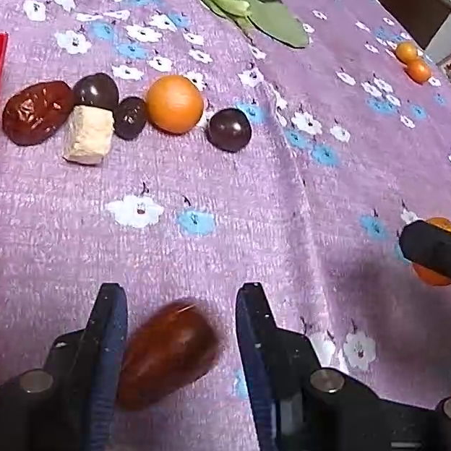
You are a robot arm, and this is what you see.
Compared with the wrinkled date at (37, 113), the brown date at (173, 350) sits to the right in the photo.
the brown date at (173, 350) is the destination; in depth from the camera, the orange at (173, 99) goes closer
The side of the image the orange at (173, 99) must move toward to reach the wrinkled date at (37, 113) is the left.
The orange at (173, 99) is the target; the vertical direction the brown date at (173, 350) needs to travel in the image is up.
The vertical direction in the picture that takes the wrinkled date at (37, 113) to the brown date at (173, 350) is down.
